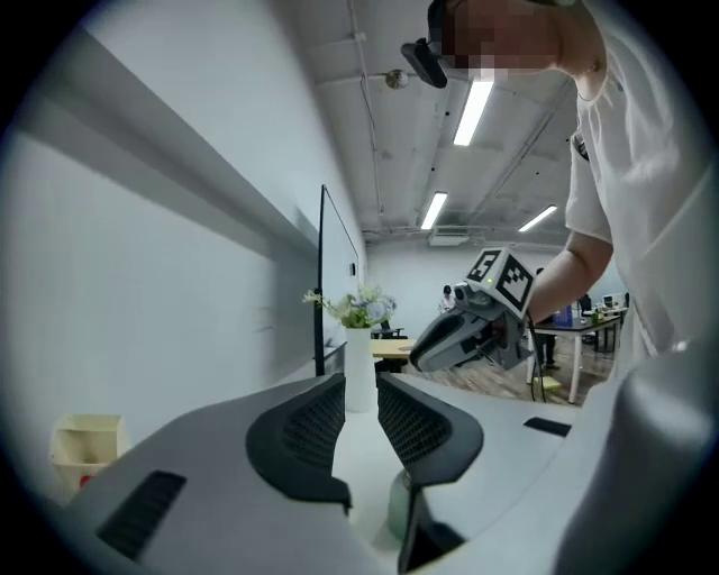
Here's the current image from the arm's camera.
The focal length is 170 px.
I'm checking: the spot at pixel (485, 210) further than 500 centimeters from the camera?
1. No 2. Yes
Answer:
1. No
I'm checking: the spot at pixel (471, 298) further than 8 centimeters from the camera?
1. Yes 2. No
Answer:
1. Yes
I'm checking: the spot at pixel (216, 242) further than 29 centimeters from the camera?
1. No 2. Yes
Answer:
2. Yes
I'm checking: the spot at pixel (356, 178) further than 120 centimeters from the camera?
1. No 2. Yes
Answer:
2. Yes
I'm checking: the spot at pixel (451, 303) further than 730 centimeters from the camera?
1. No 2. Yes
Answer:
1. No
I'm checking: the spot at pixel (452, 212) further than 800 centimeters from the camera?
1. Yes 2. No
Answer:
2. No
